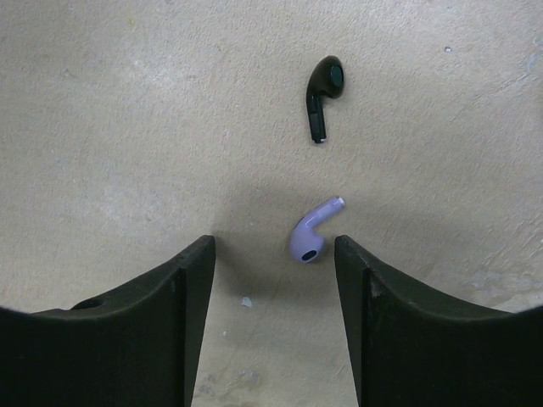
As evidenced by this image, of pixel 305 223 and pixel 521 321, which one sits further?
pixel 305 223

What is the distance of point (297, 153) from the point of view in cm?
14.2

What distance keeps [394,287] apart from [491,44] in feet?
0.36

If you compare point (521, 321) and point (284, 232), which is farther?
point (284, 232)

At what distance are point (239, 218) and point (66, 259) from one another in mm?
87

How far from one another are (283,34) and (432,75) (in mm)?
61

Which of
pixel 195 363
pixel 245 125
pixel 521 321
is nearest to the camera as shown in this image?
pixel 521 321

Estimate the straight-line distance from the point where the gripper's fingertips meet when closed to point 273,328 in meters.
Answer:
0.05

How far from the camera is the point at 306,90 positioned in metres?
0.14

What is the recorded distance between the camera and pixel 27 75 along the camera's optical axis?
13.4 cm

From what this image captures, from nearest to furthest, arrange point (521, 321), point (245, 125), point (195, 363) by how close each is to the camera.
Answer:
point (521, 321), point (195, 363), point (245, 125)

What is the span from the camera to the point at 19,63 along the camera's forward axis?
133 mm

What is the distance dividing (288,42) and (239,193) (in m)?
0.06

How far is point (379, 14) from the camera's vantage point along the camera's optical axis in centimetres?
12.7

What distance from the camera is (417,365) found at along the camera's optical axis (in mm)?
63

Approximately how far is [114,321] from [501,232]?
161mm

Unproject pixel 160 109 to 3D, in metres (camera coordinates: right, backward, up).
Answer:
(-0.048, -0.138, 0.041)

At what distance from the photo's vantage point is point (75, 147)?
0.14m

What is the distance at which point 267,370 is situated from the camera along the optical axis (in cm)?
17.4

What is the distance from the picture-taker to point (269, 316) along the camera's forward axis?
165 mm

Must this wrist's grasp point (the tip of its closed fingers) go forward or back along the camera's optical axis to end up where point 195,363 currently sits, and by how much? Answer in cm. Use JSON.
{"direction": "back", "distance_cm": 3.3}

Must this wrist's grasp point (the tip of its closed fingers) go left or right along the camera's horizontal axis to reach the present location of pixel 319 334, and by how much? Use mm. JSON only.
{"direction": "right", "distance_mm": 22}

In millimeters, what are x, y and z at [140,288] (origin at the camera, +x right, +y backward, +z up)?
(-36, -87, -21)

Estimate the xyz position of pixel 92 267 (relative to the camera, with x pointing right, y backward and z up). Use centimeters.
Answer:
(-8.9, -15.9, -2.9)

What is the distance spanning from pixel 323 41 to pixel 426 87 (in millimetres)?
45

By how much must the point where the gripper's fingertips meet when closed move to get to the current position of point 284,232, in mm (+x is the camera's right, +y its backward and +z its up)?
(5, -3, 5)
